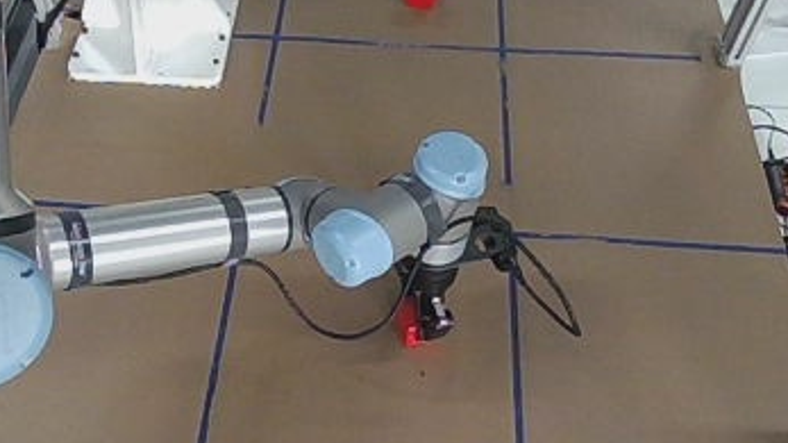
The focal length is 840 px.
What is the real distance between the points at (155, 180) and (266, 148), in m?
0.180
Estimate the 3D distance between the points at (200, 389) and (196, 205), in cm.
32.7
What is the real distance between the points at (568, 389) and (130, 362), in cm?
57.9
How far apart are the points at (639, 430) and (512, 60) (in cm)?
68.5
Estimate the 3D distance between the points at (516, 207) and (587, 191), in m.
0.116
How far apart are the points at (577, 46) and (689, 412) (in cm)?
69.1
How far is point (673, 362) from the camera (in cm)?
111.7
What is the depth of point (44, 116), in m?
1.367
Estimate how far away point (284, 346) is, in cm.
112.9
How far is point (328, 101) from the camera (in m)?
1.395
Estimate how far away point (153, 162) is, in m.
1.319
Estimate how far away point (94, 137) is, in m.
1.350
